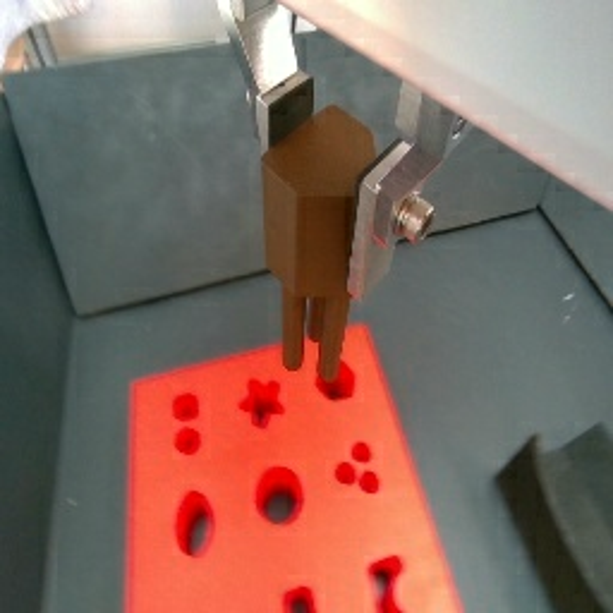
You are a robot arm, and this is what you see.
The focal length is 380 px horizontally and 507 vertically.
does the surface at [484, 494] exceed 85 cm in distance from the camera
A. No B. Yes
A
